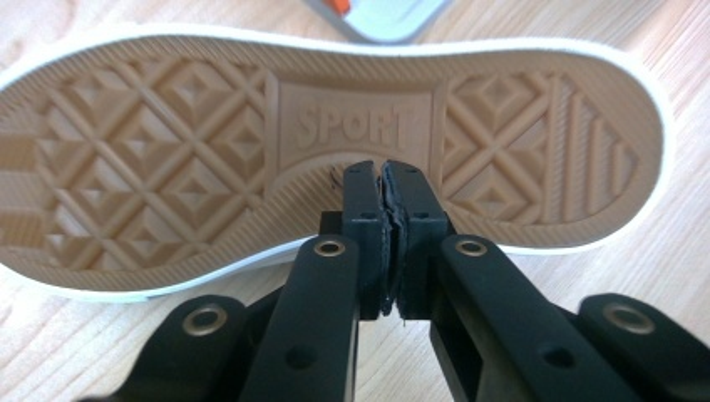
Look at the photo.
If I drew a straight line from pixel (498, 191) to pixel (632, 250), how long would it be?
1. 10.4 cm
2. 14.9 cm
1
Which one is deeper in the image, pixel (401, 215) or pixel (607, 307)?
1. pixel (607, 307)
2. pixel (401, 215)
2
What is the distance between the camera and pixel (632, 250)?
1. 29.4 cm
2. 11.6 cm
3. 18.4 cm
3
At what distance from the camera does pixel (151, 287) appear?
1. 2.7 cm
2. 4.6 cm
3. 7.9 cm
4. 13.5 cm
4
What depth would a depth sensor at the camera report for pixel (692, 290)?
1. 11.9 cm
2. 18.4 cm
2
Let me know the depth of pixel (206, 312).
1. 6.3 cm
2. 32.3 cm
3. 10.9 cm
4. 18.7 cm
1
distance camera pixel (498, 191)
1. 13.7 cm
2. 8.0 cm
1
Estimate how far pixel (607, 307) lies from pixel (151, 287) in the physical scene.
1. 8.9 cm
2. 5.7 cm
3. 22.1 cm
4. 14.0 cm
4
